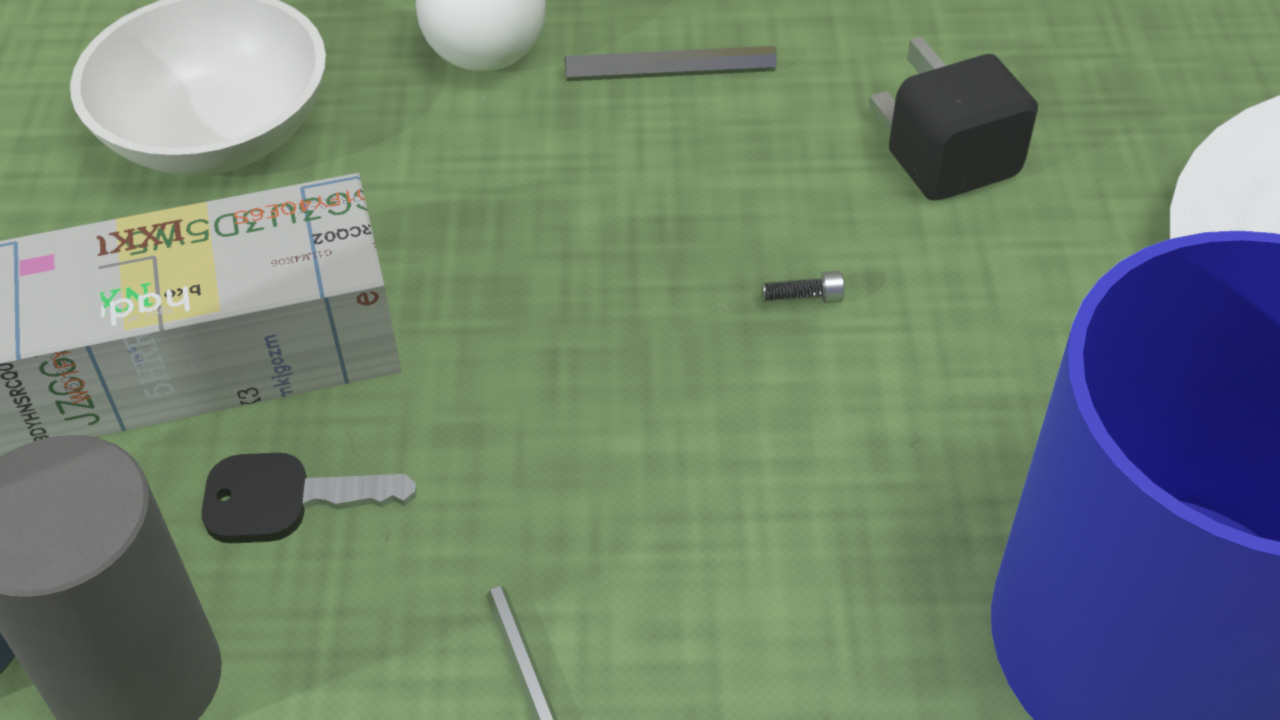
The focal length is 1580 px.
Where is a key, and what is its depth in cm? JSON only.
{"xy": [284, 496], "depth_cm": 41.8}
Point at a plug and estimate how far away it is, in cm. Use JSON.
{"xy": [957, 122], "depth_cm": 46.7}
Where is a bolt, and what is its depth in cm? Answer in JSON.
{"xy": [807, 288], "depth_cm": 46.0}
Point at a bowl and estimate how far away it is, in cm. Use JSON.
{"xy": [200, 83], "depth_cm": 52.6}
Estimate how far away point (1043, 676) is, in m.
0.364
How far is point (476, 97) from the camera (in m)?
0.526
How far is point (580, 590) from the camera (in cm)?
40.3
